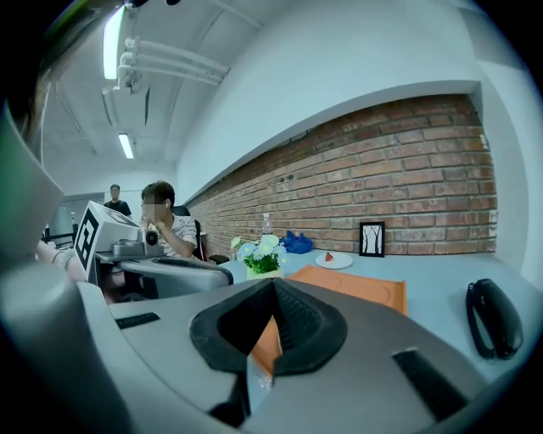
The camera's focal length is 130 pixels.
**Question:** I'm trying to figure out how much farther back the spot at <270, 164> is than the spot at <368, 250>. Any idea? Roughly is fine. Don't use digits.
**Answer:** forty-one centimetres

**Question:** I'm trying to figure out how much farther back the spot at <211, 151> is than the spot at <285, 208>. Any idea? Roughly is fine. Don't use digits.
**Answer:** fifty centimetres

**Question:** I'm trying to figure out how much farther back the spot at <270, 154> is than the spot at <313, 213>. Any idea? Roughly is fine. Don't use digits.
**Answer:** eighteen centimetres

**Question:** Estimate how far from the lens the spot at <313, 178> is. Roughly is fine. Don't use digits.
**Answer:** sixty-eight centimetres

